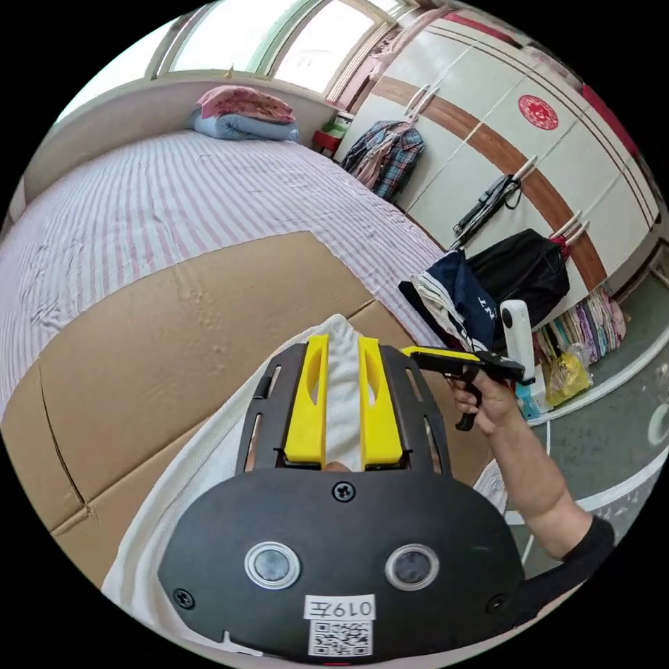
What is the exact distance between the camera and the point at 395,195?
4.618 feet

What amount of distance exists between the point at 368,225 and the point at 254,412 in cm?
77.4

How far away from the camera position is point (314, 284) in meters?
0.39

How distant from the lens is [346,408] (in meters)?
0.28

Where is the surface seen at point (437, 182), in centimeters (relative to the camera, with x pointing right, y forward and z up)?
(82.7, 120.9, 123.9)

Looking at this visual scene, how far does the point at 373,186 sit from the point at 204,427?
6.035 ft

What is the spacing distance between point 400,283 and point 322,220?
316mm

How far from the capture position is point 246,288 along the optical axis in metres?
0.32

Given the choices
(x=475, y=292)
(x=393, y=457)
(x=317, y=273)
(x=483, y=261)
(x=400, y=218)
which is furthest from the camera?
(x=483, y=261)

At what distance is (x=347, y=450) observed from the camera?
0.812 feet

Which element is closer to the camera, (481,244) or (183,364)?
(183,364)

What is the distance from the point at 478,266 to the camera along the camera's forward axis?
48.12 inches

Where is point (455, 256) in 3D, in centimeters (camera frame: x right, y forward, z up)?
(42.3, 59.4, 27.8)

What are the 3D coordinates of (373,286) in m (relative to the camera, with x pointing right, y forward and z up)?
(0.100, 0.490, 0.122)

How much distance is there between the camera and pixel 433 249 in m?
0.84

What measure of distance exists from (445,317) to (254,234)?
20.68 inches

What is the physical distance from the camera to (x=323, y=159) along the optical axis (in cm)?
97.9

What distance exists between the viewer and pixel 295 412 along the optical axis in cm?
7.6

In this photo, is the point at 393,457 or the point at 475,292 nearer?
the point at 393,457

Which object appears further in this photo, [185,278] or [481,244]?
[481,244]

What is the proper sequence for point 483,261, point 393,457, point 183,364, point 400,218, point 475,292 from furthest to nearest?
point 483,261
point 400,218
point 475,292
point 183,364
point 393,457

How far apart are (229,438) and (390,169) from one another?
1.88 m

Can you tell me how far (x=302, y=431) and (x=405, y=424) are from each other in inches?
1.57
